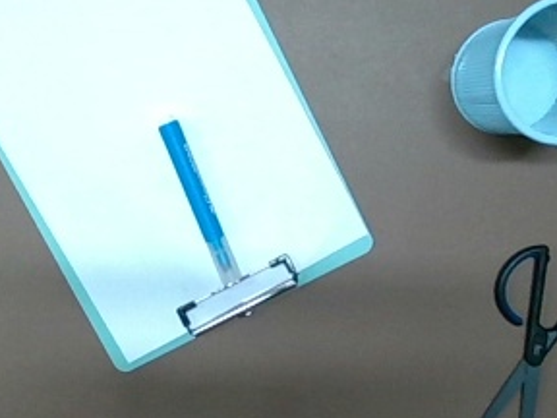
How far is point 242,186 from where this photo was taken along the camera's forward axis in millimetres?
566

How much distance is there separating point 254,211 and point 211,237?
3.8cm

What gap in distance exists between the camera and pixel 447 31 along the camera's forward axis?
568 mm

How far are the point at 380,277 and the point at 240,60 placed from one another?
0.19 metres

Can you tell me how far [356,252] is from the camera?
0.58m

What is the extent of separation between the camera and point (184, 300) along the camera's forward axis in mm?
570

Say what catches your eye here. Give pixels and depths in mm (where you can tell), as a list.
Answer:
- clipboard (84, 43): 550 mm
- blue marker (192, 196): 551 mm
- light-blue mesh cup (552, 66)

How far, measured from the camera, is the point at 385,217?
22.74 inches

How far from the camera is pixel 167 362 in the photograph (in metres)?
0.58

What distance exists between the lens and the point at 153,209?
1.847ft

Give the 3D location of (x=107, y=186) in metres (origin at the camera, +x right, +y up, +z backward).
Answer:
(-0.129, 0.016, -0.559)

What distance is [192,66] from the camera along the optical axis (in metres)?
0.56

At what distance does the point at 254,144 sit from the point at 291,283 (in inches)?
4.24

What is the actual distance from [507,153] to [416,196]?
0.07 m

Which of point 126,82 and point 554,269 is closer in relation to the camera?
point 126,82

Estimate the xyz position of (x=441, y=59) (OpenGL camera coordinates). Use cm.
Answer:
(11.8, 10.8, -57.0)
